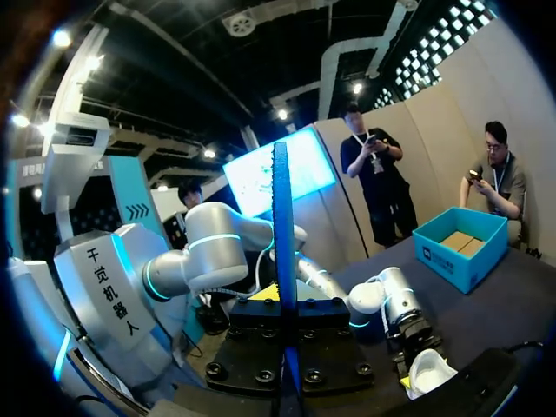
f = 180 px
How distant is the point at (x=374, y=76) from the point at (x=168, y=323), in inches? 268.2 in
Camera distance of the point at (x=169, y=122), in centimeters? 341.2 cm
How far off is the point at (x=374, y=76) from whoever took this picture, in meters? 4.206 m
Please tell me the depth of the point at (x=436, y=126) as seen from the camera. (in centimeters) 158.7 cm
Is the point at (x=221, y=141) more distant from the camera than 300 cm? yes
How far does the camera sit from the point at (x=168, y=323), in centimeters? 36.1 cm
